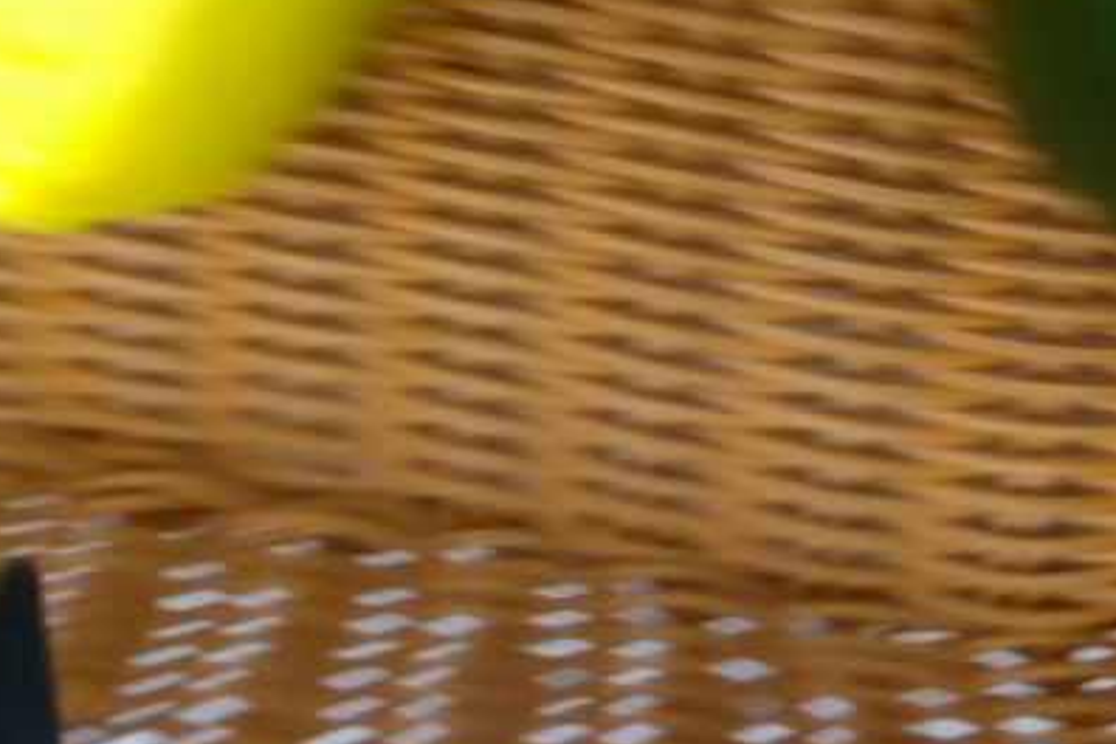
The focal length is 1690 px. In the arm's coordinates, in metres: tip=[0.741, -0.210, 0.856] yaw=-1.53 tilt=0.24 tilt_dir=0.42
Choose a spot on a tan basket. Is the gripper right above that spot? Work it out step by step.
Tan basket: at (658, 455)
Going straight down, the gripper lands at: (688, 293)
Error right in the picture ~ -0.004 m
Error up in the picture ~ -0.023 m
Picture right, in the arm's axes = (cos(yaw), sin(yaw)) = (cos(-1.53), sin(-1.53)) = (0.041, -0.999)
Picture up, in the arm's axes = (-sin(yaw), cos(yaw)) = (0.999, 0.041)
Move = error right * picture right + error up * picture up = -0.004 * (0.041, -0.999) + (-0.023) * (0.999, 0.041) = (-0.023, 0.003) m
New position = tip + move = (0.741, -0.210) + (-0.023, 0.003) = (0.718, -0.207) m
Length of the move = sqrt((-0.023)**2 + 0.003**2) = 0.023 m
Lined up (within 0.02 m)? 0.023 >= 0.02, so no
